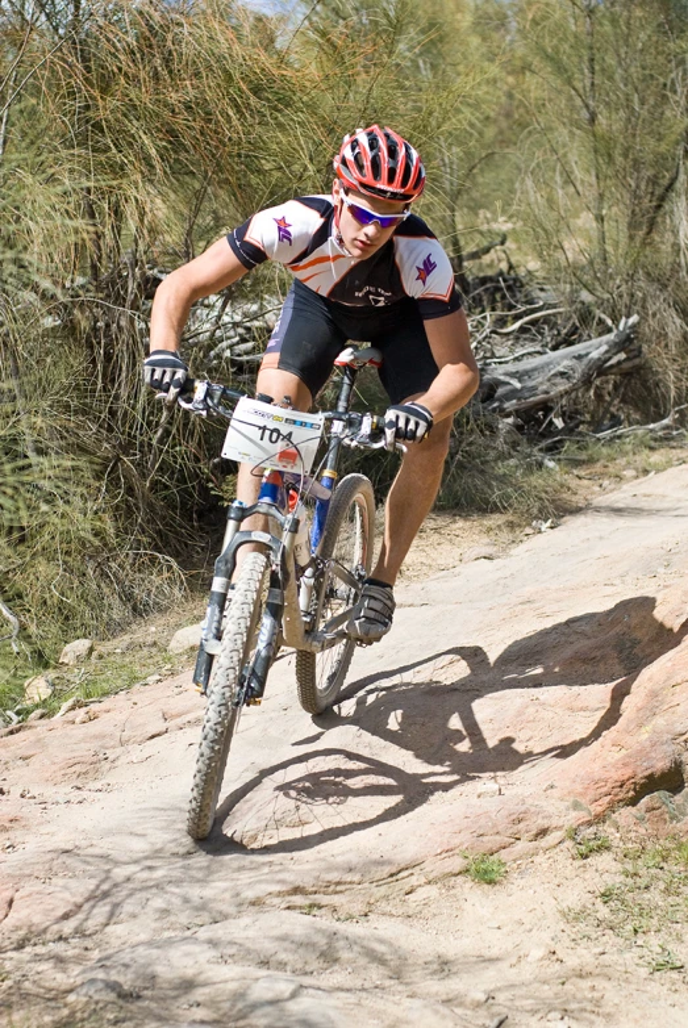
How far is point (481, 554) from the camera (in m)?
11.758
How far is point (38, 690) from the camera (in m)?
9.180
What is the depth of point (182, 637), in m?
9.797
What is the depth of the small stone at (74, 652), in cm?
986.7
